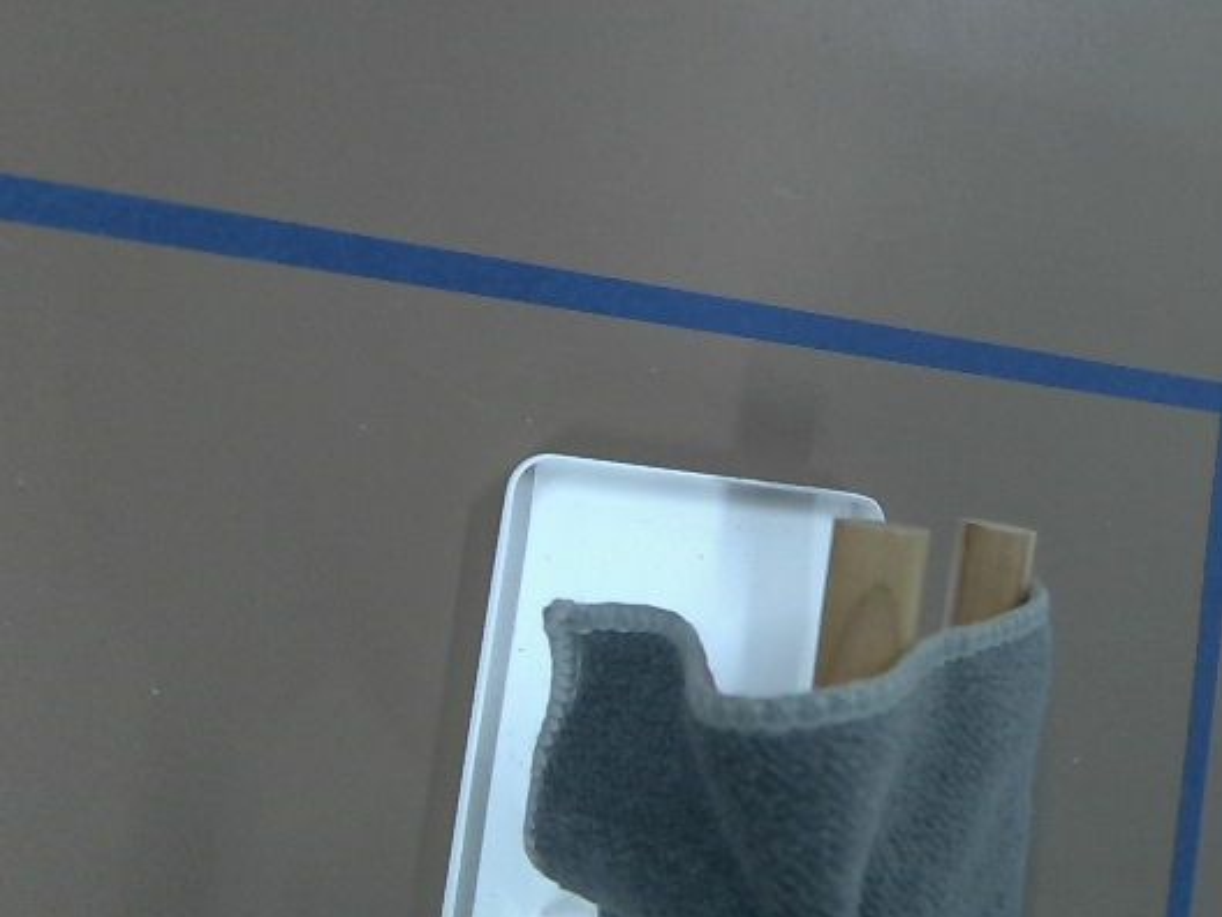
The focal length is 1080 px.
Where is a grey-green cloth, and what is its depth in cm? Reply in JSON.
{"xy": [727, 825], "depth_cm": 12.4}
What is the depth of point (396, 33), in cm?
25.9
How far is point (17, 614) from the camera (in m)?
0.234
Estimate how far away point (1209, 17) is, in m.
0.351
